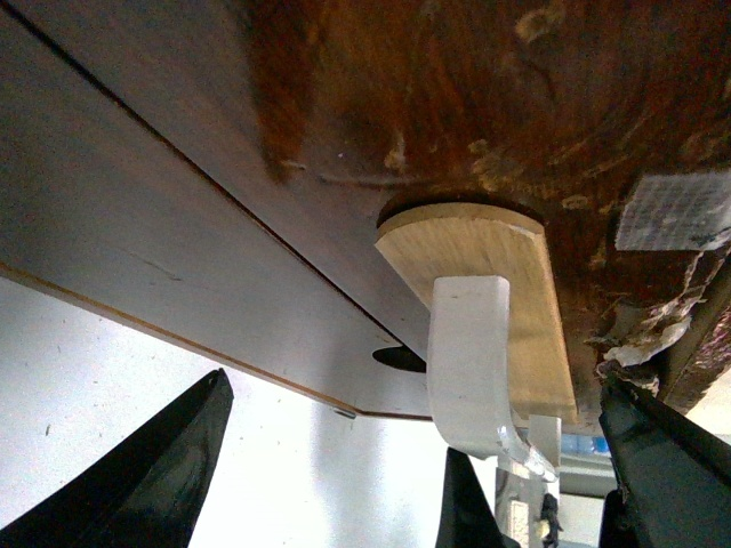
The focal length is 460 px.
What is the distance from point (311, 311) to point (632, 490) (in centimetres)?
8.7

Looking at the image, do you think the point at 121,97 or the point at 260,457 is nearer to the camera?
the point at 121,97

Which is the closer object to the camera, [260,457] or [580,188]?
[580,188]

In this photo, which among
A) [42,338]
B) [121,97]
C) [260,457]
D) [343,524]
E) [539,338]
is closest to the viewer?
[121,97]

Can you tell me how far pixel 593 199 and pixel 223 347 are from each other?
0.17m

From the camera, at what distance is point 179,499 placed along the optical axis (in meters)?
0.08

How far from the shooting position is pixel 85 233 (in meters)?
0.10

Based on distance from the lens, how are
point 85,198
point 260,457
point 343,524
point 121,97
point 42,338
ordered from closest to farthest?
point 121,97 → point 85,198 → point 42,338 → point 260,457 → point 343,524

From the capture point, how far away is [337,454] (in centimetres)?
33.7

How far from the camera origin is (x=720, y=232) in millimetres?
67

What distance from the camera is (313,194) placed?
75 mm

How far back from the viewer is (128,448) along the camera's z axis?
0.245 ft

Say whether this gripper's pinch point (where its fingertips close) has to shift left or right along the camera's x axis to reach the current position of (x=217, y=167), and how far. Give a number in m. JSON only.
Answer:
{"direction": "left", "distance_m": 0.032}

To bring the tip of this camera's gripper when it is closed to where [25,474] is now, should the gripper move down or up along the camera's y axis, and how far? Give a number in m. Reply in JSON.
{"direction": "down", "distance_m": 0.043}

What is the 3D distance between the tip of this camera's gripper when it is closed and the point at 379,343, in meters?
0.05

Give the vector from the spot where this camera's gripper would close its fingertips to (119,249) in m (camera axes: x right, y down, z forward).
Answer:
(-0.068, -0.029, 0.008)

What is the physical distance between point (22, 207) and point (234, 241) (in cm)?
4.6

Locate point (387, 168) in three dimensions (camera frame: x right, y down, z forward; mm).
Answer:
(3, -16, 66)

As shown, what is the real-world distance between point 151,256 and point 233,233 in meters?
0.03

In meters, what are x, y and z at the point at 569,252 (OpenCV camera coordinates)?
(0.035, -0.005, 0.079)

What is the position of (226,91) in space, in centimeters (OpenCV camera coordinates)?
(-1.7, -2.4, 5.7)

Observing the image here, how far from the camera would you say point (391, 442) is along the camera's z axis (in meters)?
0.43

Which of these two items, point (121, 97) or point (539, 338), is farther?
point (539, 338)

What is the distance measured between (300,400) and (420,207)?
248mm

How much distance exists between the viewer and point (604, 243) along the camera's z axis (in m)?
0.07

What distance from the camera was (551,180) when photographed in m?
0.06

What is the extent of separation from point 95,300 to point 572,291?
152 mm
